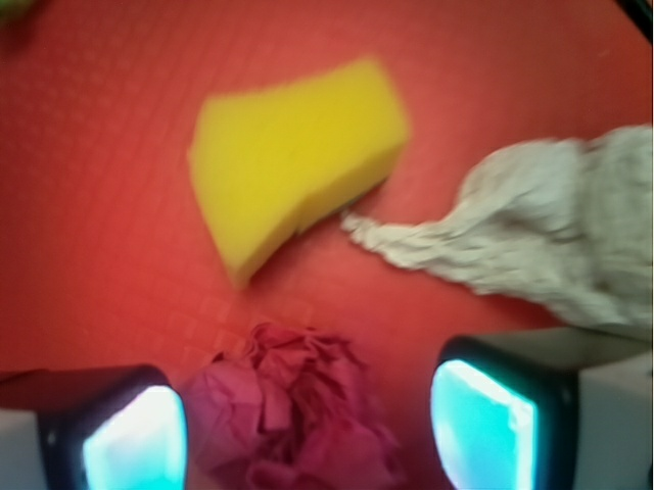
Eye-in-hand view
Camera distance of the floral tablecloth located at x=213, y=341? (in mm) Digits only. no floral tablecloth visible
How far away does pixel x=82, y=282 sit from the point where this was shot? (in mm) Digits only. 108
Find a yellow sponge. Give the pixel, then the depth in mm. x=296, y=163, 77 millimetres
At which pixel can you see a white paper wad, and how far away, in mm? x=552, y=240, 94 millimetres
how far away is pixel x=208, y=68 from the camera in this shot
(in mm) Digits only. 117
